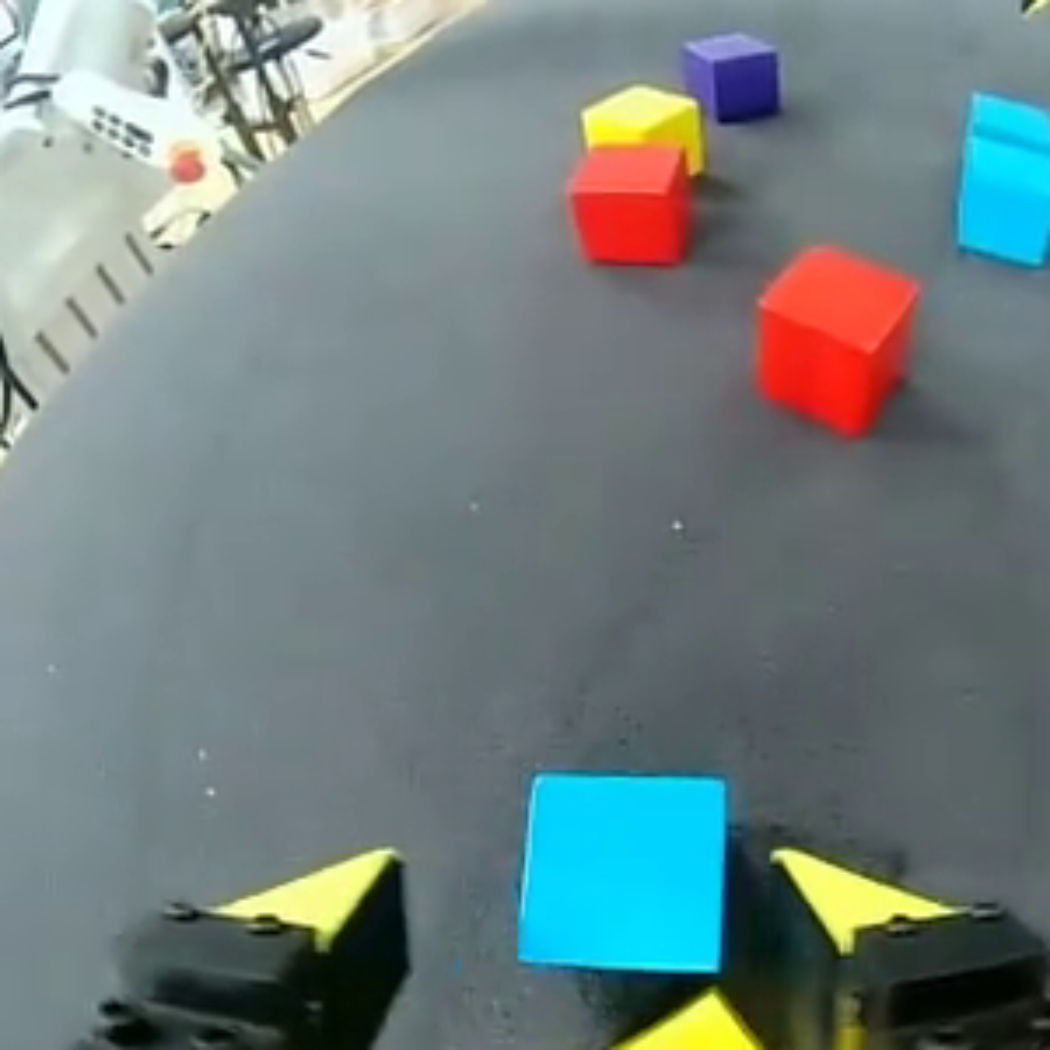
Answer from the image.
[request] From the camera's point of view, does the red cube @ (841, 309) need to move closer or farther to get to the blue cube @ (624, 887)?
(1) farther
(2) closer
[reply] (2) closer
[request] to bring the purple cube @ (733, 71) to the red cube @ (841, 309), closer to camera or farther from camera?
(1) closer
(2) farther
[reply] (1) closer
[request] To bring the yellow cube @ (631, 117) to the red cube @ (841, 309), should the robot move it toward the left or the right side of the image?
(1) right
(2) left
[reply] (1) right
[request] In the picture, would the blue cube @ (624, 887) be moved right or left to get to the red cube @ (841, 309)?
(1) right
(2) left
[reply] (1) right
[request] i want the yellow cube @ (631, 117) where the purple cube @ (733, 71) is. how far left/right, up/down and forward/back in camera terms?
(1) right 0.042 m; up 0.049 m; forward 0.028 m
(2) right 0.042 m; down 0.049 m; forward 0.028 m
(3) left 0.042 m; down 0.049 m; forward 0.028 m
(4) left 0.042 m; up 0.049 m; forward 0.028 m
[reply] (1) right 0.042 m; up 0.049 m; forward 0.028 m
[request] If the robot picked up the purple cube @ (733, 71) and carried it over to the red cube @ (841, 309), would it move up or down in the image?
(1) up
(2) down
[reply] (2) down
